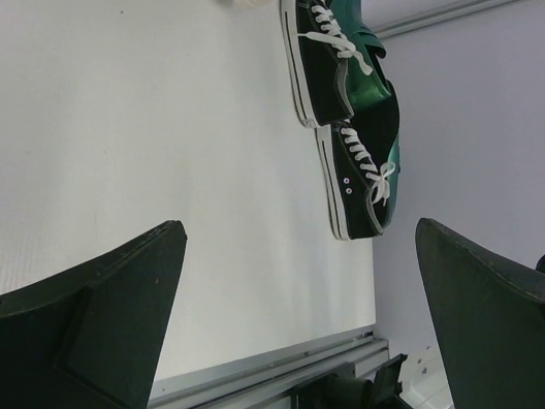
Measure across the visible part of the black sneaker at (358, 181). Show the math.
Real span ≈ 22.3 cm
Edge pixels: (358, 113), (358, 238)
Span in pixels = 238 − 113 = 125 px
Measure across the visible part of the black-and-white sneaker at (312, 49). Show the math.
Real span ≈ 10.1 cm
Edge pixels: (286, 54), (352, 43)
Span in pixels = √((352 − 286)² + (54 − 43)²) = 67 px
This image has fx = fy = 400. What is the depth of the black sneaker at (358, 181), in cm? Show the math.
Depth = focal length × real span ÷ span in pixels = 400 × 22.3 ÷ 125 = 71.4 cm
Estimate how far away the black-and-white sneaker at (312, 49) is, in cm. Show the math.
Depth = focal length × real span ÷ span in pixels = 400 × 10.1 ÷ 67 = 60.3 cm
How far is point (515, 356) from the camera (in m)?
0.08
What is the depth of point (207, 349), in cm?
39.5
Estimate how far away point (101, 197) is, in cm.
31.4
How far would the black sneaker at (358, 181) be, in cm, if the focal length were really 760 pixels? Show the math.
Depth = focal length × real span ÷ span in pixels = 760 × 22.3 ÷ 125 = 135.6 cm
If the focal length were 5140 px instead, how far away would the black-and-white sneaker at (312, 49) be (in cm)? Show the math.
Depth = focal length × real span ÷ span in pixels = 5140 × 10.1 ÷ 67 = 774.8 cm
